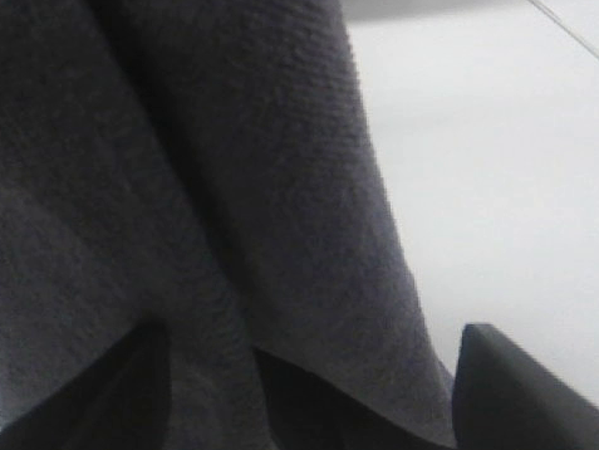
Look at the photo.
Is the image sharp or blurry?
Somewhat blurry
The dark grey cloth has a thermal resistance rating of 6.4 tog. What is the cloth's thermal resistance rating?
6.4 tog
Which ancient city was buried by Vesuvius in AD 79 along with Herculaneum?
Pompeii
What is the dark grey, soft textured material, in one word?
Fabric
What distance separates the point at (69,424) from the camera? I need it in cm. Leave out the unit.
8.2
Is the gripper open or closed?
Open
Can you tell how far the towel @ (162,177) is from the camera? I need it in cm. Leave out the unit.
9.9
how far between the towel @ (162,177) and the point at (250,260)
I need it in cm. Leave out the unit.
2.2
